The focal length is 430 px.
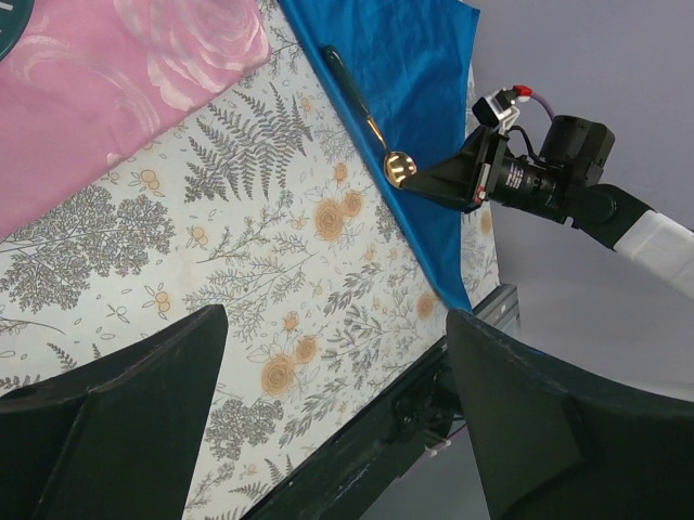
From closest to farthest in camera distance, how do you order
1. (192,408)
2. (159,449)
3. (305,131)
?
(159,449) → (192,408) → (305,131)

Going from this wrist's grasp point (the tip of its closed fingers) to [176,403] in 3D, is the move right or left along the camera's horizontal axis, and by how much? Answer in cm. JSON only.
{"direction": "left", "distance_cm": 3.9}

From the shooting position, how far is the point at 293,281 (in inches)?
17.11

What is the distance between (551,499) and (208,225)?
1.098ft

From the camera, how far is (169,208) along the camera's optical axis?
13.45 inches

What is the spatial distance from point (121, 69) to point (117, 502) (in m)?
0.304

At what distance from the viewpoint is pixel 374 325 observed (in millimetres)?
530

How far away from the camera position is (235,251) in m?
0.387

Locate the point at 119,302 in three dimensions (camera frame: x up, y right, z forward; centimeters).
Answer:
(-2.9, -16.5, 31.8)

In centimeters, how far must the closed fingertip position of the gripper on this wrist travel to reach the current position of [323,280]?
31.6

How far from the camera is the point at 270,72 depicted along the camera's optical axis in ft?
1.317

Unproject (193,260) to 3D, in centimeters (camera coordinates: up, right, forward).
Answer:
(0.3, -12.2, 35.8)

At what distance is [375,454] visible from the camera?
0.544 m

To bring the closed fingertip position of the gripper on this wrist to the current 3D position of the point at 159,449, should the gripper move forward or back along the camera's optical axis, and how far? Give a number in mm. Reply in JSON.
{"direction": "back", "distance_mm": 54}

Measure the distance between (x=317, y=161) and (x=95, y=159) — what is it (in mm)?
219

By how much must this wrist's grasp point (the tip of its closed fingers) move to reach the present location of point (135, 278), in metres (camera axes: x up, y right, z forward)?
(0.006, -0.155, 0.176)

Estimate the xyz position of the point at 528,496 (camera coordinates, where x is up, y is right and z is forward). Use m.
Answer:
(-0.047, 0.039, 0.085)

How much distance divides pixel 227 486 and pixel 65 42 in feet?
1.241

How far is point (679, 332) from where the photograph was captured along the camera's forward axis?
25.47 inches

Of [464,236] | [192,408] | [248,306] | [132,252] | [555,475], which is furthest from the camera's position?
[464,236]

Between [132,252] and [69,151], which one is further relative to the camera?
[132,252]

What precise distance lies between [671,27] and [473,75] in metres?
0.259

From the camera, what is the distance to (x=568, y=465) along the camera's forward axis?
7.0cm

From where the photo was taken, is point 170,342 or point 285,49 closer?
point 170,342

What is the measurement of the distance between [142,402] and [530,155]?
55.0 centimetres

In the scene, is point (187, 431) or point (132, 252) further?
point (132, 252)

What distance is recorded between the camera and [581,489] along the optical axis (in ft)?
0.222
